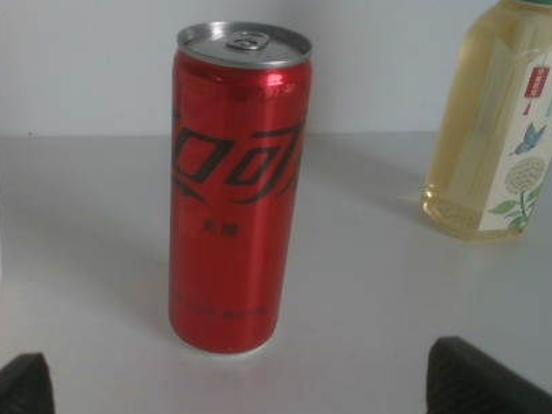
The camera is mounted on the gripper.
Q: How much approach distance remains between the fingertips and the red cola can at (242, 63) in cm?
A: Approx. 12.8 cm
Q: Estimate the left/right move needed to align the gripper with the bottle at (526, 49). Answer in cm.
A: Right by 17.2 cm
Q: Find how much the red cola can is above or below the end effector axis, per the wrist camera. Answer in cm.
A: Up by 5.0 cm
